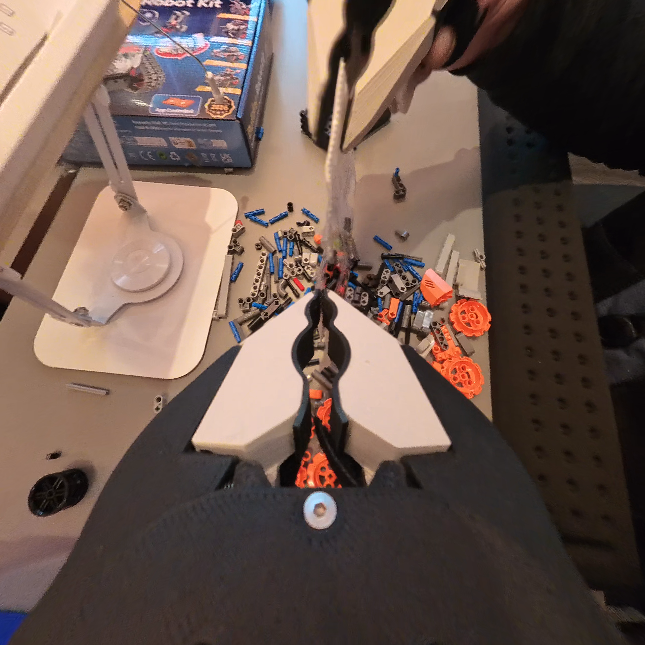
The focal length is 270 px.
Operator: Of the spot at pixel (x=482, y=188) and the spot at pixel (x=509, y=371), which lies nearer to the camera? Tell me briefly.
Robot: The nearer one is the spot at pixel (x=509, y=371).
Operator: Which of these two is further from the camera: the spot at pixel (x=256, y=602), the spot at pixel (x=383, y=240)? Tell me briefly.
Robot: The spot at pixel (x=383, y=240) sits farther back.
Operator: depth of the spot at pixel (x=114, y=76)
A rough figure will do. Tell me briefly.
Robot: 0.30 m or so.
Operator: Could you estimate how far the spot at pixel (x=559, y=437) is from the camera? A rough figure will do. Tell me briefly.
Robot: I'd say 0.23 m.
Operator: depth from camera for the spot at pixel (x=67, y=253)
A rough figure will do. Tell me briefly.
Robot: 0.30 m from the camera.
Operator: how far the spot at pixel (x=383, y=240) from the spot at pixel (x=67, y=253)
A rough figure will do. Tell me briefly.
Robot: Roughly 0.35 m in a straight line.
Operator: Based on this photo, what's the distance between the spot at pixel (x=256, y=602) and the spot at pixel (x=509, y=371)? A rough figure will do. Tell me briefly.
Robot: I'd say 0.28 m.
